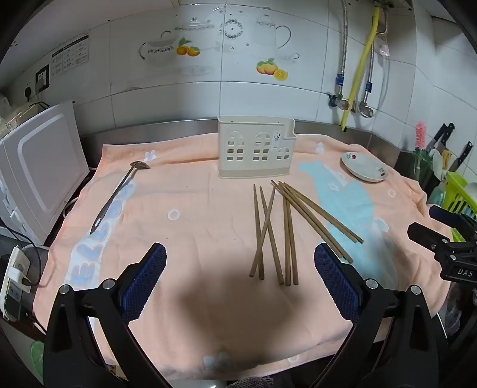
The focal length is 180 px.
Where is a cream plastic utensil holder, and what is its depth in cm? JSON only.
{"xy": [255, 146], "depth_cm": 40.9}
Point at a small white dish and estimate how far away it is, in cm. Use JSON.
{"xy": [365, 167], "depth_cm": 54.7}
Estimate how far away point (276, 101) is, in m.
0.51
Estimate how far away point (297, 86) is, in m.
0.48
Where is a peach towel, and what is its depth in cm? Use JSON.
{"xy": [209, 321], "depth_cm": 18.9}
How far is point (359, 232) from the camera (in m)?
0.32
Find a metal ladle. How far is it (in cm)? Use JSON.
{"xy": [136, 164], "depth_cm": 41.4}
